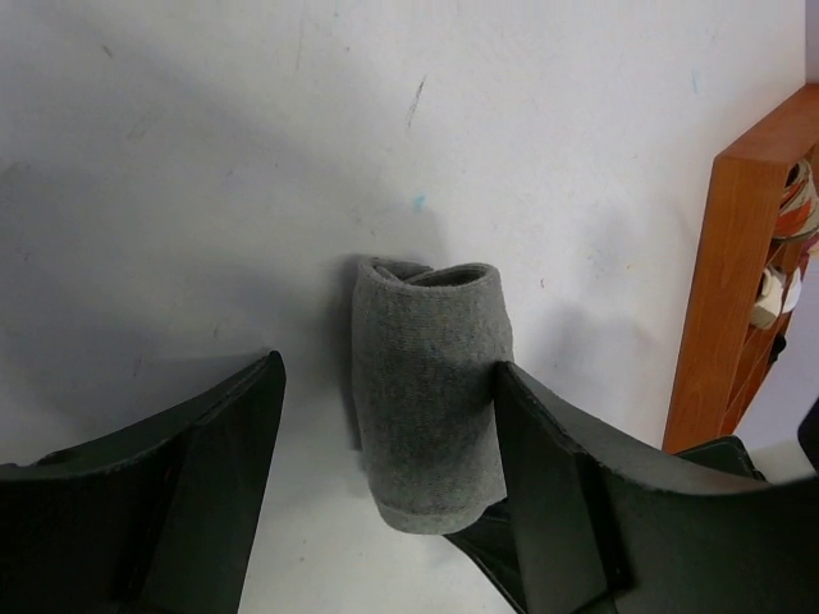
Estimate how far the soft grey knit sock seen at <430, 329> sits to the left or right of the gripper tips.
right by 12 mm
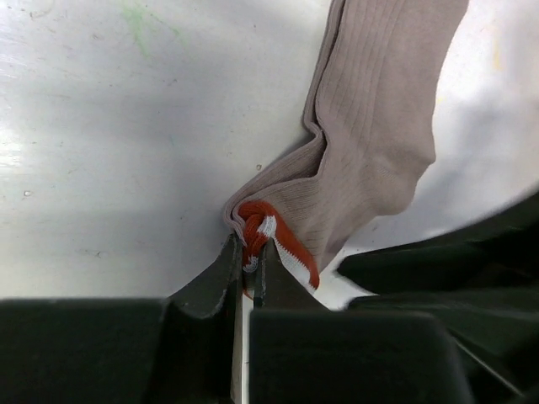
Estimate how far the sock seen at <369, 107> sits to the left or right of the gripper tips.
right by 57 mm
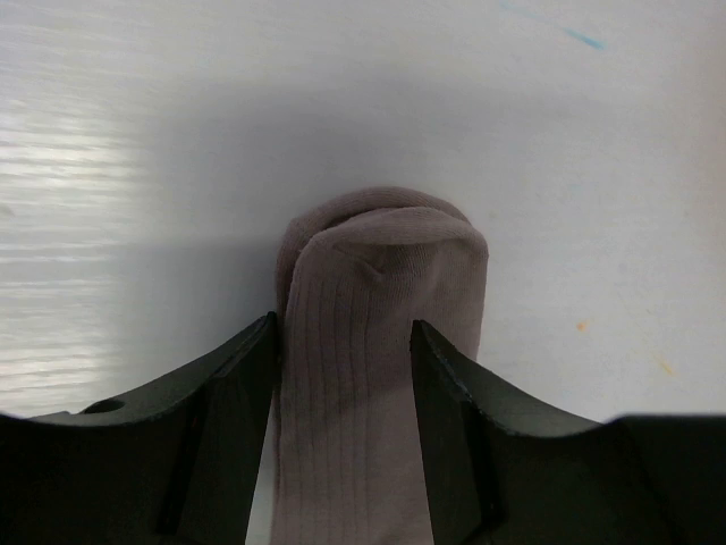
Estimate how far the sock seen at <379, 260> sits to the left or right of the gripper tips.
right by 12 mm
